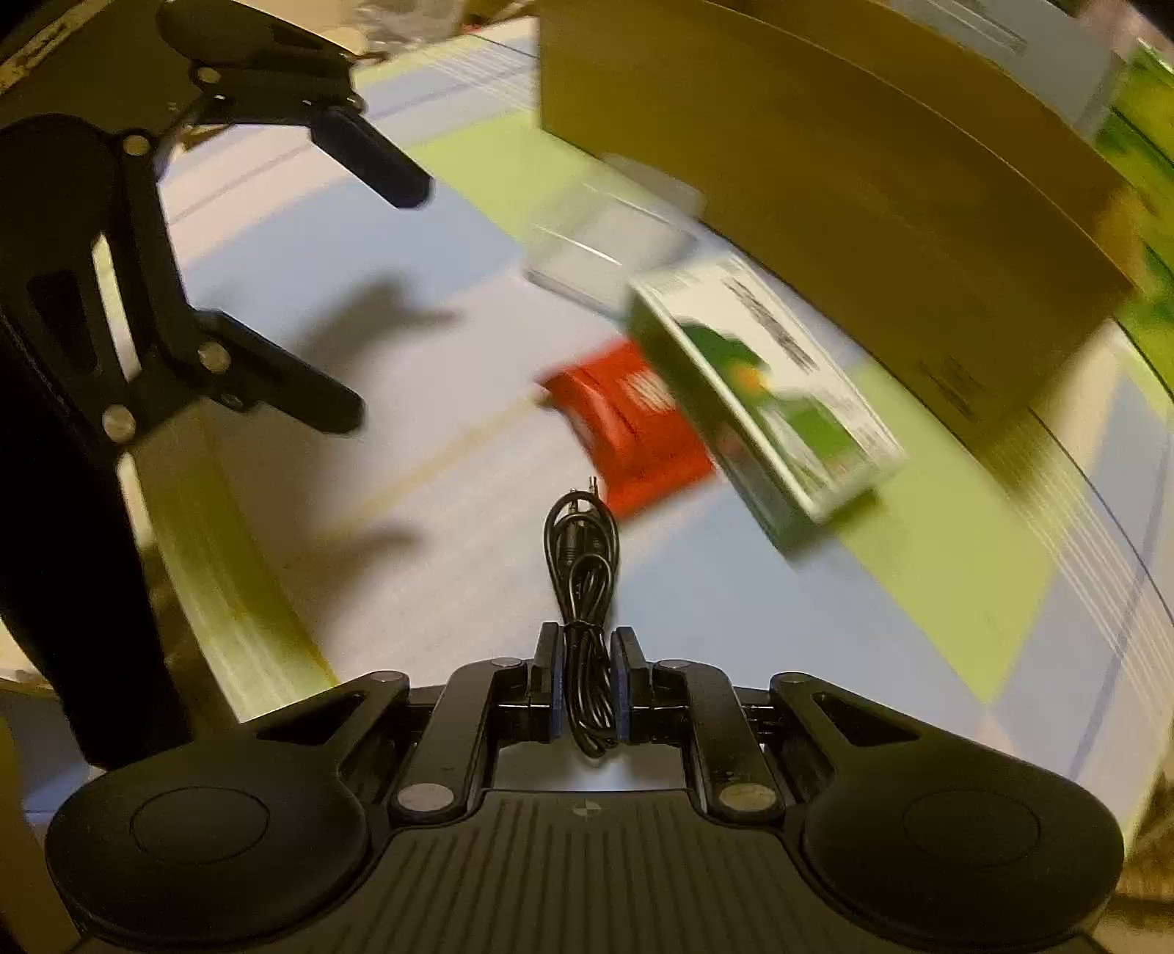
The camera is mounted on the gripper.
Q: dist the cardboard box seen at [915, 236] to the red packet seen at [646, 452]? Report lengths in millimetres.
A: Approx. 146 mm
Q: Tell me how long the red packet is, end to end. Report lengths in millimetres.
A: Approx. 58 mm
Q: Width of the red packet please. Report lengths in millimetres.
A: Approx. 36 mm
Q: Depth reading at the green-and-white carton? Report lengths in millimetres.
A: Approx. 181 mm
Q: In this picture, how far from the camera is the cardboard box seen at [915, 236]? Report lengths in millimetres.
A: Approx. 174 mm
